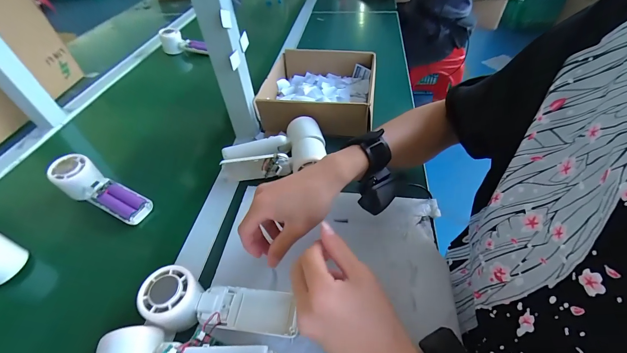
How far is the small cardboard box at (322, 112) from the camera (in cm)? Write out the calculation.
Opposite edges: (255, 96), (374, 95)
Actual size ≈ 24.2 cm
Apparent size = sqrt((374 - 255)^2 + (96 - 95)^2) = 119 px
Focal length ≈ 280 px
Depth = focal length * actual size / apparent size = 280 * 24.2 / 119 = 56.9 cm
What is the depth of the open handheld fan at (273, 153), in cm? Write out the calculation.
Opposite edges: (225, 173), (322, 133)
Actual size ≈ 17.2 cm
Apparent size = sqrt((322 - 225)^2 + (173 - 133)^2) = 105 px
Depth = focal length * actual size / apparent size = 280 * 17.2 / 105 = 45.9 cm
